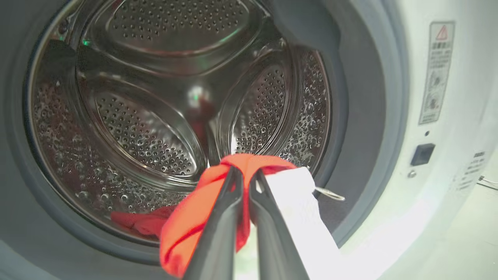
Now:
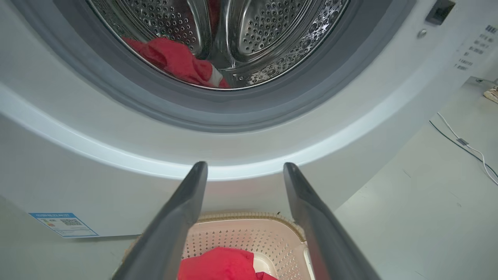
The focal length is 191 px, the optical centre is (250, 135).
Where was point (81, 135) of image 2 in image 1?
out of view
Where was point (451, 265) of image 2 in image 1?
out of view
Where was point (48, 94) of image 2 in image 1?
out of view
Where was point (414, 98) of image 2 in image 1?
[428, 227]
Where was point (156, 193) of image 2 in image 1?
out of view
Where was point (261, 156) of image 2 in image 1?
out of view
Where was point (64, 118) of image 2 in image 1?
out of view
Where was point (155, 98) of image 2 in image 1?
out of view
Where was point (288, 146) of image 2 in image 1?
out of view
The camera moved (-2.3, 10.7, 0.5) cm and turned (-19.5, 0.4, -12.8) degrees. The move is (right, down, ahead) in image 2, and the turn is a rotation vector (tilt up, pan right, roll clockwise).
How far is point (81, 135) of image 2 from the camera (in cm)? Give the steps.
Match in image 1: out of view, so can't triangulate
Estimated depth: about 19.2 cm
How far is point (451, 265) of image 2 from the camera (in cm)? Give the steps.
Match in image 1: out of view, so can't triangulate
Estimated depth: about 46.0 cm
